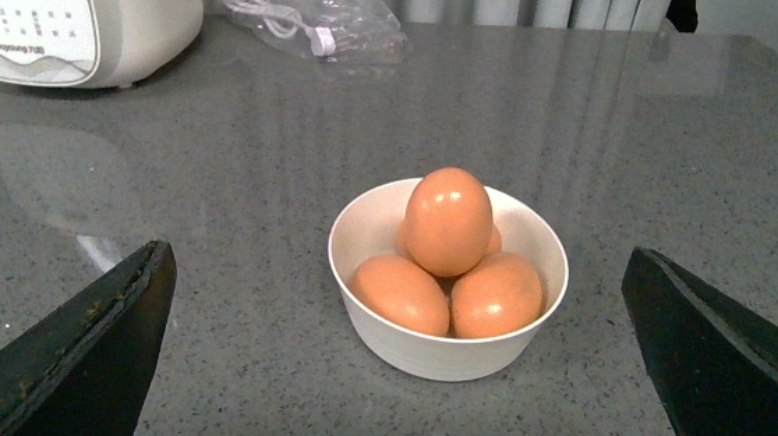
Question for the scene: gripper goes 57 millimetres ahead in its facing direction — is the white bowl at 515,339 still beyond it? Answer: yes
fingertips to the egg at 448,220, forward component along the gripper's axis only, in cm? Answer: That'd be 13.0 centimetres.
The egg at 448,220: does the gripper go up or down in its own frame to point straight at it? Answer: In the gripper's frame, the vertical direction toward the egg at 448,220 is down.
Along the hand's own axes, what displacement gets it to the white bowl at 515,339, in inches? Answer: You'd move 2.6 inches right, 4.9 inches down and 3.5 inches forward.
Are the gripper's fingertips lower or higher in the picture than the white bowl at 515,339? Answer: In the picture, the gripper's fingertips appear higher than the white bowl at 515,339.
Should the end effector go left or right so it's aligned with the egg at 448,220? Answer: That's right.
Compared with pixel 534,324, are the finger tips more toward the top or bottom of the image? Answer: The finger tips are nearer the top of the image than pixel 534,324.
